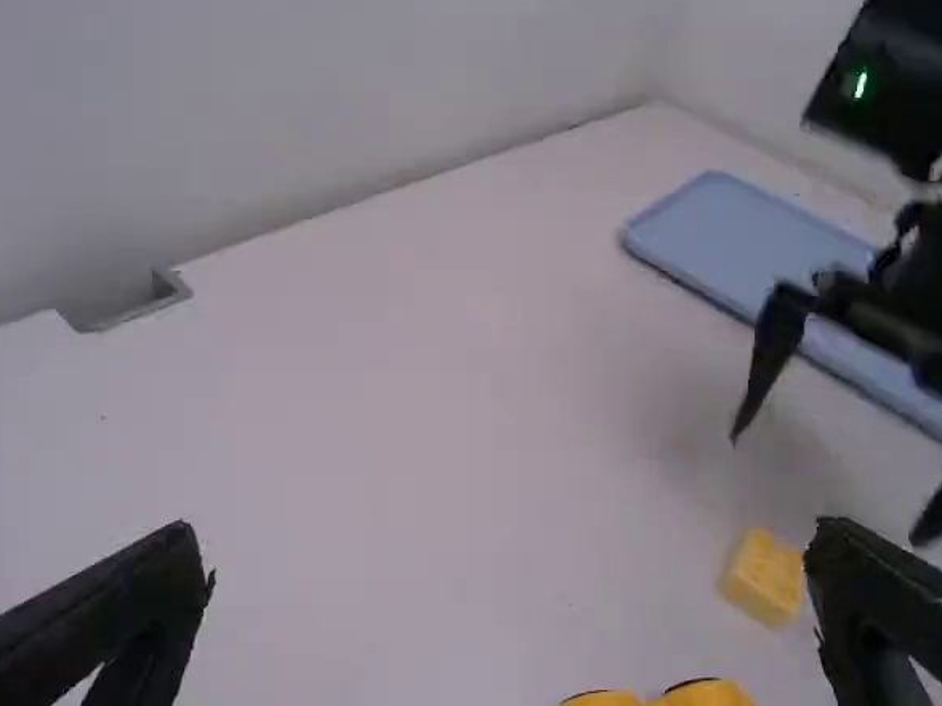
For the yellow lego block at 760,581, what's the left/right correction for the gripper?
a. left: 12.6 cm b. right: 12.6 cm
=> b. right: 12.6 cm
Q: Based on the wrist camera image, which vertical direction must the end effector shift to point directly at the yellow lego block at 760,581?
a. up b. down
=> b. down
Along the gripper's axis, how far is the yellow lego block at 760,581 ahead of the jaws?
a. 15.1 cm b. 9.7 cm
=> a. 15.1 cm
